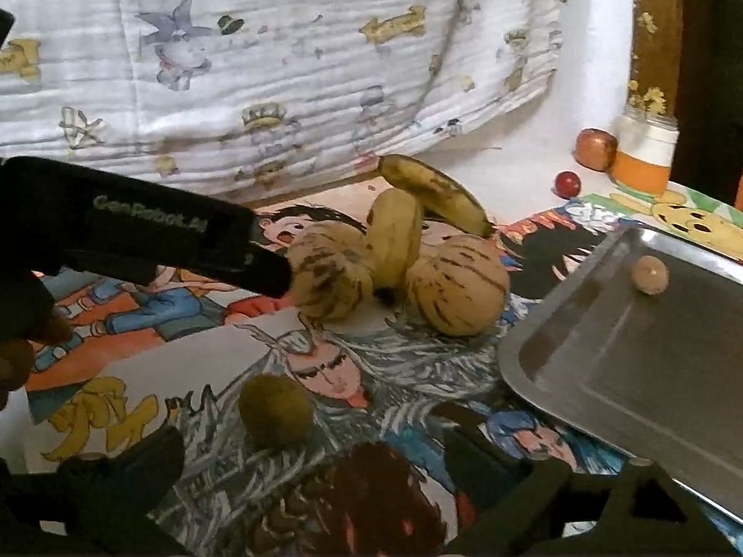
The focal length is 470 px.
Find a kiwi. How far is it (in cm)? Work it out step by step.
Location: (276, 411)
Opposite edges: (238, 411), (314, 411)
Size in the image = 314 − 238 = 76 px
Real size ≈ 2.9 cm
Depth = focal length × real size ÷ size in the image = 470 × 2.9 ÷ 76 = 17.9 cm
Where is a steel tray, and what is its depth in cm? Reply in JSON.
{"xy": [644, 402], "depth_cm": 19.4}
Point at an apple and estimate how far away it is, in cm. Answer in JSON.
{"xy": [596, 151], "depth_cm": 53.8}
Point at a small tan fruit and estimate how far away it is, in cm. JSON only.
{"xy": [648, 274], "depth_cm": 26.9}
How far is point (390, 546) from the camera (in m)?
0.136
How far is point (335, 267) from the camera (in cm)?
22.8
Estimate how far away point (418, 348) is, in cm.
23.5
